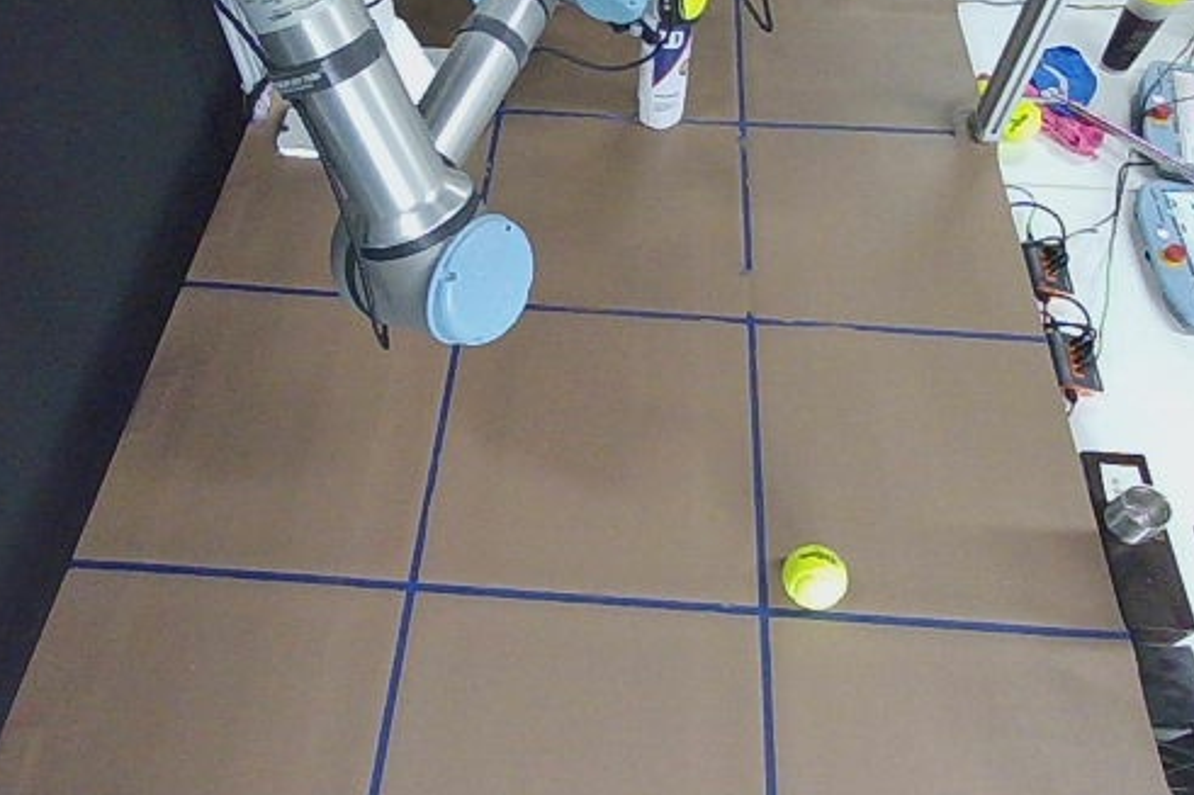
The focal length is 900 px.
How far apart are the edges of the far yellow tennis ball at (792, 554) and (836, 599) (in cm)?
6.8
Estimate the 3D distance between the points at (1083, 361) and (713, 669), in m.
0.724
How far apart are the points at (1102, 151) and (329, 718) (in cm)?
151.7
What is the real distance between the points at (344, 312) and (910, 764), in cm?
88.0
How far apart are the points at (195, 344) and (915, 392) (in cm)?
95.8
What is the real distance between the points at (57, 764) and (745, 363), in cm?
89.6
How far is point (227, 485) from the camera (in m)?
1.093
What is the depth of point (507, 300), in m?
0.806
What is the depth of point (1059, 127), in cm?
158.0
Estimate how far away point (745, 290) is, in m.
1.266
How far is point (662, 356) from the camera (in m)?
1.202
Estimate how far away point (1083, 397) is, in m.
1.269
